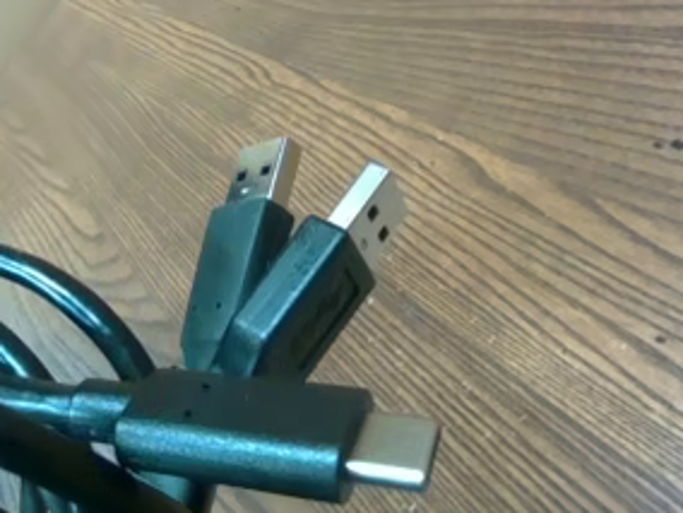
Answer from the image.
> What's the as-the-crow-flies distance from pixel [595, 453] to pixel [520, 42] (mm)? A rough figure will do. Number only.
206
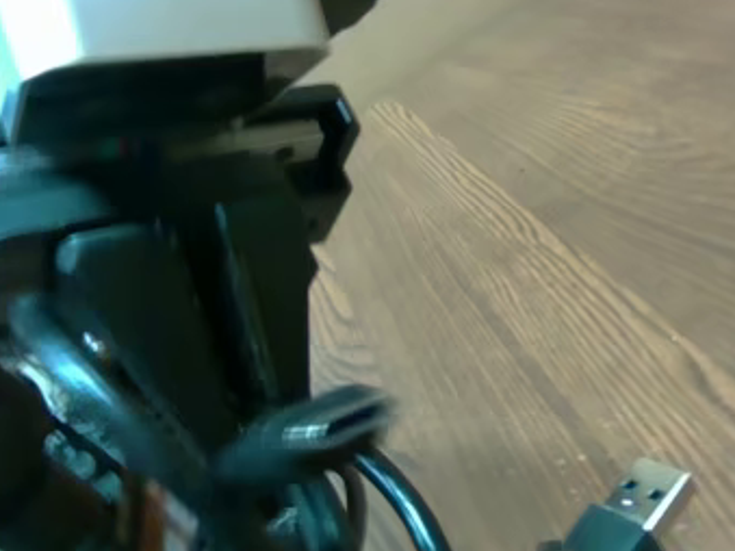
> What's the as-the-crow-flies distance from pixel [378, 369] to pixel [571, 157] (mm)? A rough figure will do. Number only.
248
